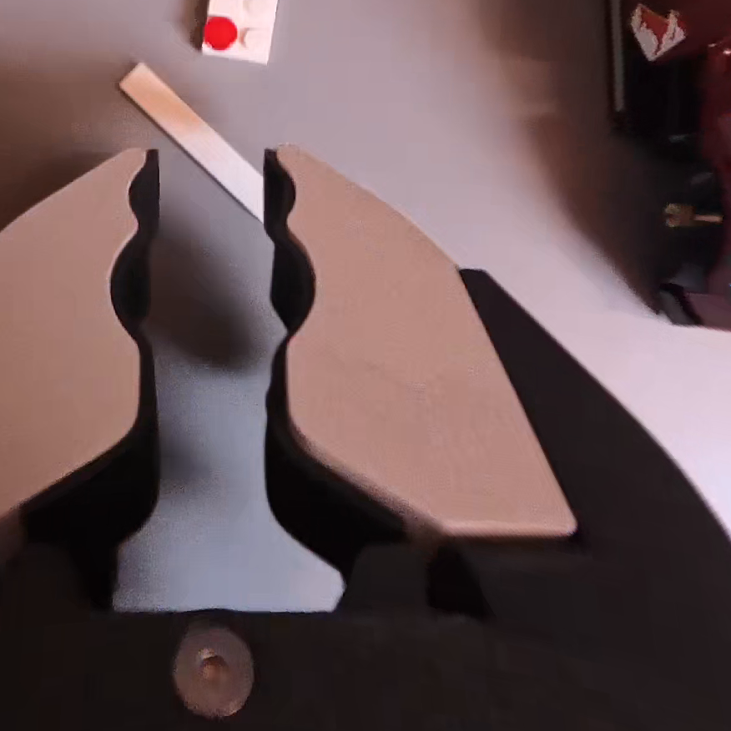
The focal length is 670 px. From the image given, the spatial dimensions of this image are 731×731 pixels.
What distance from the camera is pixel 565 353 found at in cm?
9.1

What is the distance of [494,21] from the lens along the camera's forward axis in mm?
157

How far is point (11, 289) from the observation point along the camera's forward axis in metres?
0.083

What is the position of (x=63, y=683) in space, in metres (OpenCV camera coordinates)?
(-0.022, 0.022, 0.052)

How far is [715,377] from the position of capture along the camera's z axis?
0.177 meters

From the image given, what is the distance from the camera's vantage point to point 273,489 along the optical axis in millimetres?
81

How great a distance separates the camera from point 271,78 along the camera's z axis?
0.493ft

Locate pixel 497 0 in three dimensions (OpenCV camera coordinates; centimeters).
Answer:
(3.2, -8.8, 15.6)

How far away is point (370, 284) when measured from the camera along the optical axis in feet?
0.309

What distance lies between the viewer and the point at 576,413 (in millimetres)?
84

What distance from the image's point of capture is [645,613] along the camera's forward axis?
70 mm

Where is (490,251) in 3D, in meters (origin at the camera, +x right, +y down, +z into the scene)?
(0.027, -0.028, 0.165)
